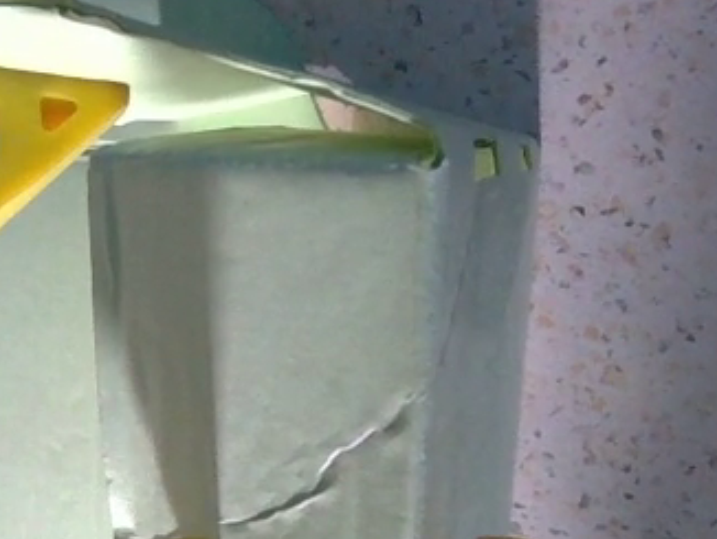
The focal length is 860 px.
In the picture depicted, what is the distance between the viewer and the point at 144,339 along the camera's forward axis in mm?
91

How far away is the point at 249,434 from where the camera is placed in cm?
8.7

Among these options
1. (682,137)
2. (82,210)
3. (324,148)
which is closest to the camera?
(324,148)

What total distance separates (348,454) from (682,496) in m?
0.114

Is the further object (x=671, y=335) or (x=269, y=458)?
(x=671, y=335)

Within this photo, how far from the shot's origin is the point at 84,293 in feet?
0.675

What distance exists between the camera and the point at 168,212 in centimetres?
8.6

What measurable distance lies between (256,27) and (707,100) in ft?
0.305

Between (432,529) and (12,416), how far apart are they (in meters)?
0.161

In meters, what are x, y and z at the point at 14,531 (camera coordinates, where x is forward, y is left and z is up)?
(0.221, 0.090, -0.068)

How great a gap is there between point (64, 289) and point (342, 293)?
143 millimetres

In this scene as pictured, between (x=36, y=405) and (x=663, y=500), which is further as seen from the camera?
(x=36, y=405)

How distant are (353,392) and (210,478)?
0.019 metres

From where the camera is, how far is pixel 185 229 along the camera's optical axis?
3.37 inches

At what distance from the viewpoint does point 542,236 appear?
176 mm

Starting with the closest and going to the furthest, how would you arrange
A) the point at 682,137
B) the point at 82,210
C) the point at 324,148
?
the point at 324,148, the point at 682,137, the point at 82,210

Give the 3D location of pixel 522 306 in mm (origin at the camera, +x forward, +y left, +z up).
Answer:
(176, -33, -8)

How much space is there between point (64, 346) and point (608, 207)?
5.15 inches

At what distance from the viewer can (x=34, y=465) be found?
216 mm

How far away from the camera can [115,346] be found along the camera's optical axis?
9.3 centimetres

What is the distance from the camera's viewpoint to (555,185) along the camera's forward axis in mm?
174

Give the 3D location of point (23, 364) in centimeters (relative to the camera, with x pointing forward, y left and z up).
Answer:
(21.3, 8.4, -2.4)

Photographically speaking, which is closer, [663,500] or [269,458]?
[269,458]
